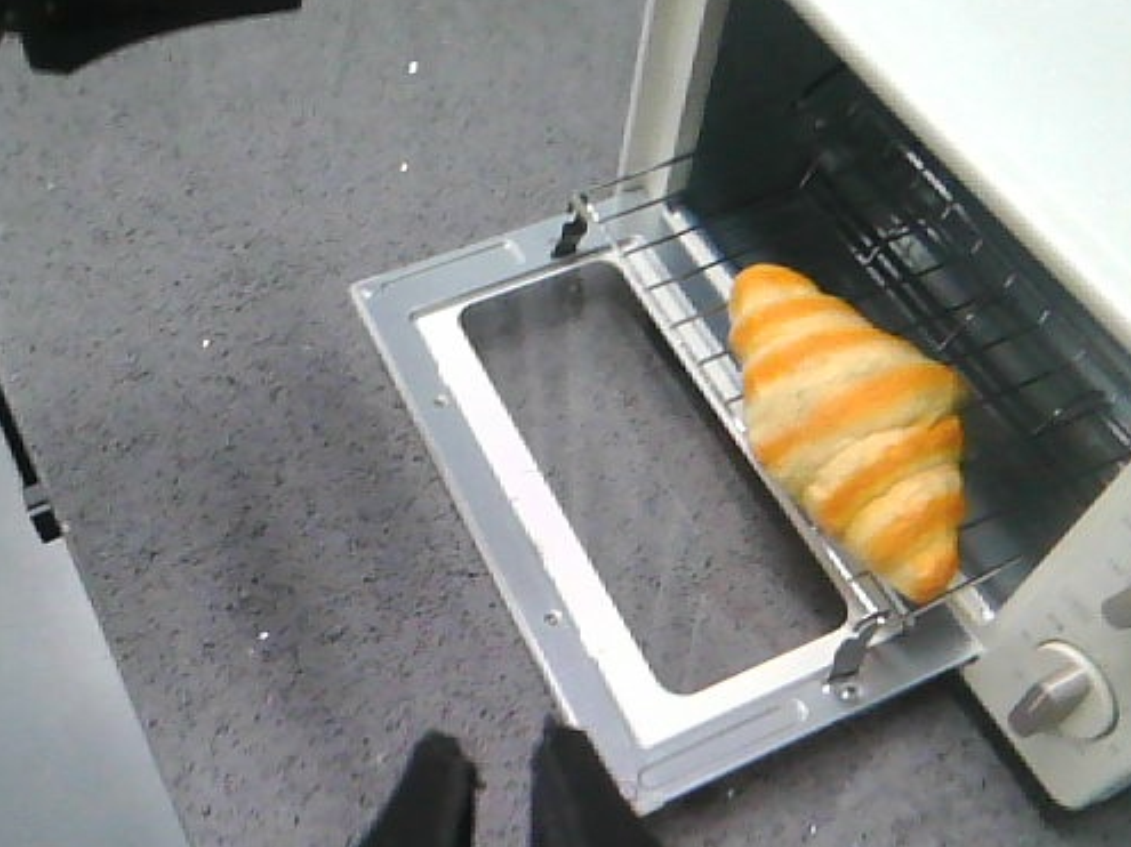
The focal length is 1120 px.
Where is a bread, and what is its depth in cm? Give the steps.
Pixel: (855, 428)
Opposite edges: (731, 325), (963, 510)
Apparent size = sqrt((963 - 731)^2 + (510 - 325)^2) = 297 px
Actual size: about 11.7 cm
Distance from the camera = focal length * actual size / apparent size = 1120 * 11.7 / 297 = 44.1 cm
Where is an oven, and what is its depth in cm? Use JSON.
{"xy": [1104, 542], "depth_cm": 35.5}
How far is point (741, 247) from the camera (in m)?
0.57
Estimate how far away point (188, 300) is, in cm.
57.7
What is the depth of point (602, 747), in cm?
41.6
